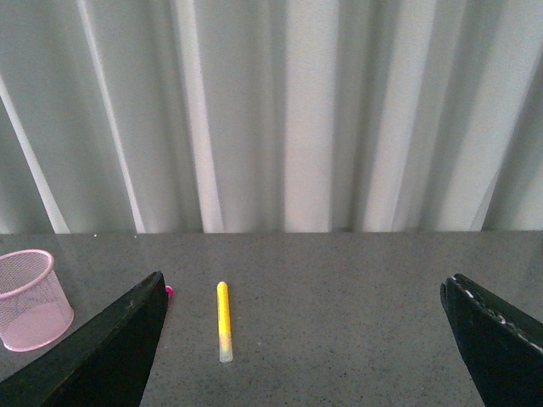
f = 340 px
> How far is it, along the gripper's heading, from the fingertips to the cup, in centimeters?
20.6 centimetres
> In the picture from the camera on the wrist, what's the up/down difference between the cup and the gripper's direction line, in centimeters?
21.7 centimetres down
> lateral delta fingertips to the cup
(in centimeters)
28.8 centimetres to the left
